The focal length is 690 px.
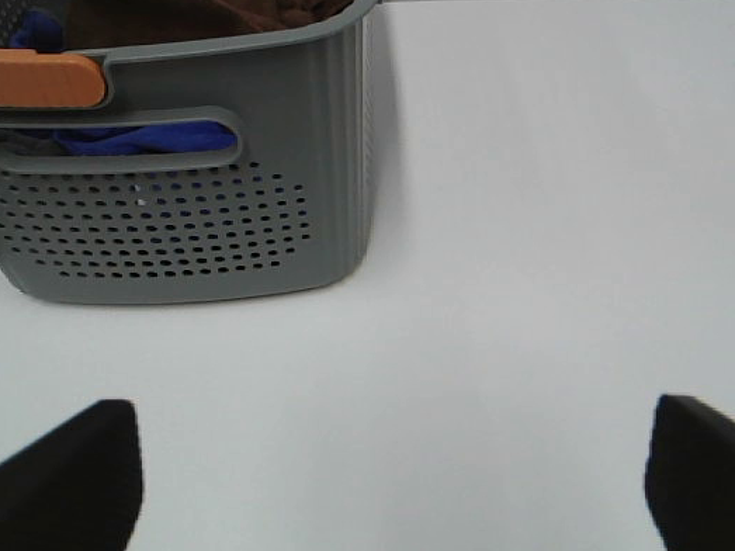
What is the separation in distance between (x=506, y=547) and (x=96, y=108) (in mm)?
281

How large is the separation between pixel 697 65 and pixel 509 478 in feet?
1.377

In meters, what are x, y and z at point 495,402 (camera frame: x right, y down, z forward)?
(0.073, 0.072, 0.393)

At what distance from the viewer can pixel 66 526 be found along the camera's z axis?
0.319 feet

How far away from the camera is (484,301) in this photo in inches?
17.23

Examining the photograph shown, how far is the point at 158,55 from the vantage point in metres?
0.291

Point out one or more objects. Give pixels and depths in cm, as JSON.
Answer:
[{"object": "blue cloth", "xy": [131, 138], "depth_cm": 33.4}, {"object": "orange handle", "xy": [18, 80], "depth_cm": 29.5}, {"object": "grey basket", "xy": [174, 238], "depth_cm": 39.2}]

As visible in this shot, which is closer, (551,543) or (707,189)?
(551,543)

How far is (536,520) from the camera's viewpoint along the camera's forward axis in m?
0.350

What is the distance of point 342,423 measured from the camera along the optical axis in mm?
389

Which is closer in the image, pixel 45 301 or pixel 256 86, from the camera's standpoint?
pixel 256 86

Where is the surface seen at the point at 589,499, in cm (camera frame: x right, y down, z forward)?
(11.4, 11.5, 35.6)

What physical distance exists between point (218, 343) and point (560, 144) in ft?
0.976

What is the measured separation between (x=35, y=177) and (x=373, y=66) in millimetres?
330

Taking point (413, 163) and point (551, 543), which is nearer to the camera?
point (551, 543)

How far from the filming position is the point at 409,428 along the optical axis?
1.265 ft

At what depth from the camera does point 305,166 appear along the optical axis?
360mm

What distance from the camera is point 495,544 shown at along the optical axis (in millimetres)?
344
